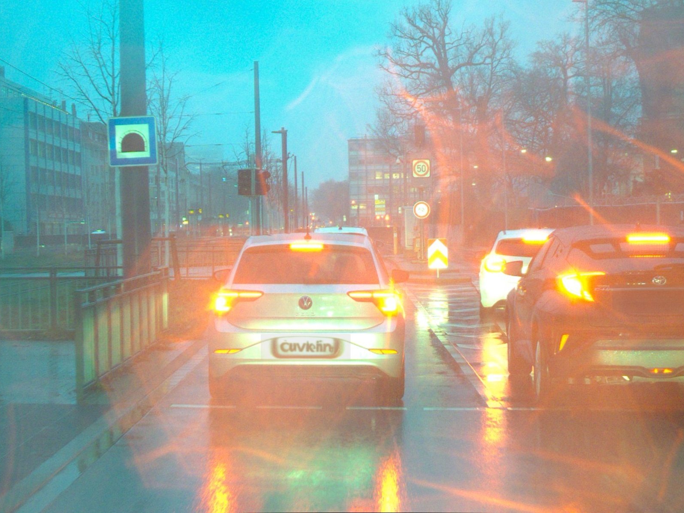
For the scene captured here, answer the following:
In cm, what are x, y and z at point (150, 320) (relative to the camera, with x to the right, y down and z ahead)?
(-212, 70, 1618)

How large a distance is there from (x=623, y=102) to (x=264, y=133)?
7.30 metres

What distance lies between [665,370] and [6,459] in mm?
4990

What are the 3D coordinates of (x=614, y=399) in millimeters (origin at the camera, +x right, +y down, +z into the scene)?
(2100, 1098, 11289)

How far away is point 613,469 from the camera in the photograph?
11.2 metres

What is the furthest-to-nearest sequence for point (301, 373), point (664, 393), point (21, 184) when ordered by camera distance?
point (21, 184) → point (301, 373) → point (664, 393)

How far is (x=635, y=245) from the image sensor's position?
11324 mm

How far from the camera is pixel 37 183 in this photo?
17.8 m

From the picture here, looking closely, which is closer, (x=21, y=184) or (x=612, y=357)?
(x=612, y=357)

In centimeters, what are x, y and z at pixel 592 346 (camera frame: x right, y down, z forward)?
(193, 69, 1130)

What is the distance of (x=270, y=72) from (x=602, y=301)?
7.69 metres

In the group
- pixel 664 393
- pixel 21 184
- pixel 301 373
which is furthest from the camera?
pixel 21 184

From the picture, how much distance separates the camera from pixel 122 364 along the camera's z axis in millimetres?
14293

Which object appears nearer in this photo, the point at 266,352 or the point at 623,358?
the point at 623,358

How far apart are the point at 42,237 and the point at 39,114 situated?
148 cm

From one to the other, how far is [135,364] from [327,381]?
3.58m

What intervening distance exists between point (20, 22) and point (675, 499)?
1011cm

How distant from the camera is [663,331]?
36.9ft

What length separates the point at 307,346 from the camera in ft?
39.3

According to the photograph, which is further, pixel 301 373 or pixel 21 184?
pixel 21 184

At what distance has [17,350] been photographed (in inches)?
696

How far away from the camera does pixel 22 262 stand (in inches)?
697

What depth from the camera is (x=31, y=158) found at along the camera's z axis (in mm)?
17698
